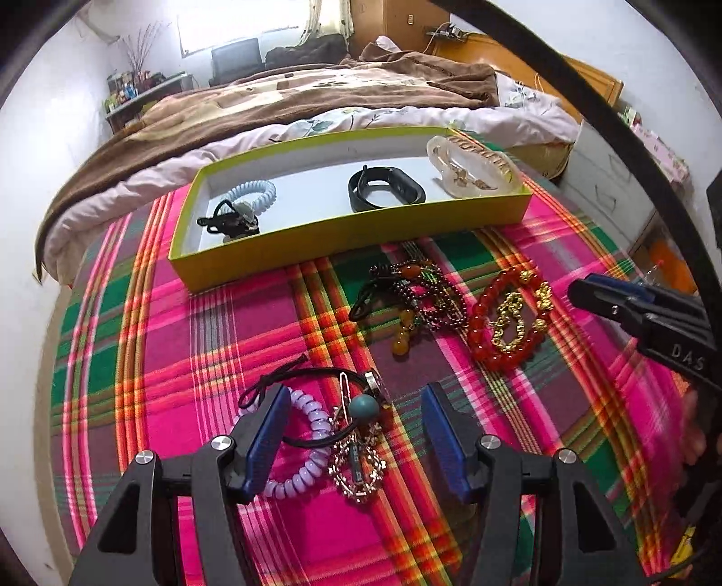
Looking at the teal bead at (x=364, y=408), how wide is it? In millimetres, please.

About 13 mm across.

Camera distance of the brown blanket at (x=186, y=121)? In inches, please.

Estimated at 23 in.

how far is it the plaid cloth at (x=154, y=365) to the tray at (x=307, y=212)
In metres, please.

Estimated: 0.16 m.

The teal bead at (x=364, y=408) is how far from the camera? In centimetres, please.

Maybe 11 cm.

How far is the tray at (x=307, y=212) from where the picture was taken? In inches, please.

8 in.

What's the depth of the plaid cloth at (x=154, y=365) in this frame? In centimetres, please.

Roughly 14 cm from the viewpoint.

